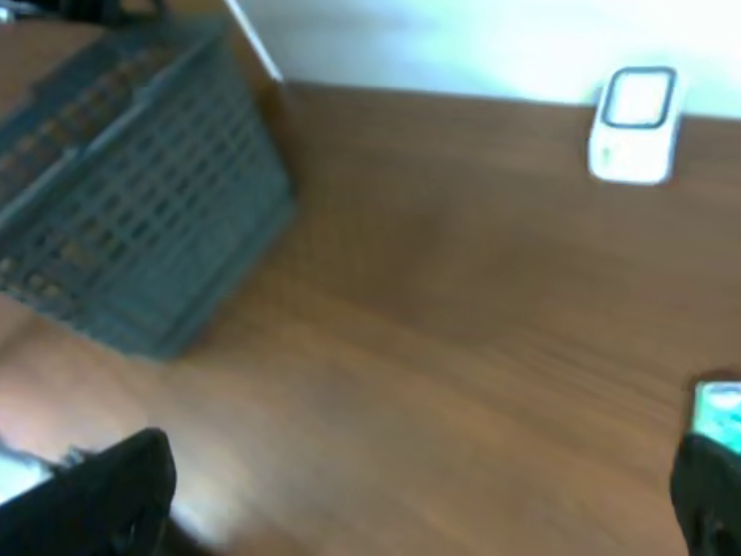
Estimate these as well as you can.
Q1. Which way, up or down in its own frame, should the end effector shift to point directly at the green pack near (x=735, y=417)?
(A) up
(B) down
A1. B

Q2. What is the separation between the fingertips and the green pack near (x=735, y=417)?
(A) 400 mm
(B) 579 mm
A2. A

